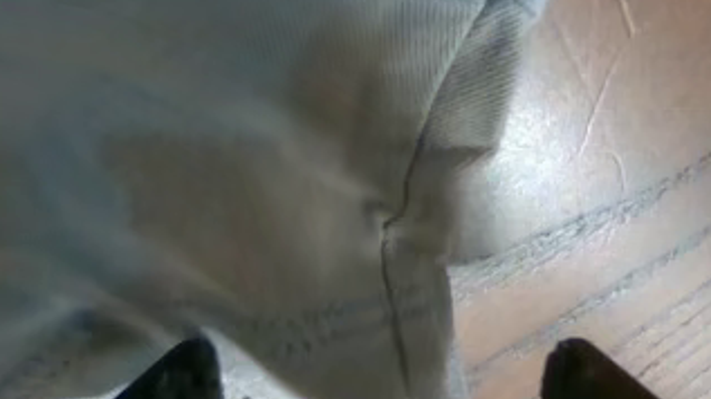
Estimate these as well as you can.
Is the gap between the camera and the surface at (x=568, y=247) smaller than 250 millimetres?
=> yes
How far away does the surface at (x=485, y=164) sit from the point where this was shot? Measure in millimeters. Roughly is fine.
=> 101 millimetres
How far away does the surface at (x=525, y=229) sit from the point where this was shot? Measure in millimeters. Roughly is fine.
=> 109 millimetres
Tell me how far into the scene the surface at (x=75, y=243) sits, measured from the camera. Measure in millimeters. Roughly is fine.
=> 92 millimetres
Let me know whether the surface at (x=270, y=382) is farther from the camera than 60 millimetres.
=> yes
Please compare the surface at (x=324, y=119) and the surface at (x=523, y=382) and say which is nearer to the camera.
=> the surface at (x=324, y=119)
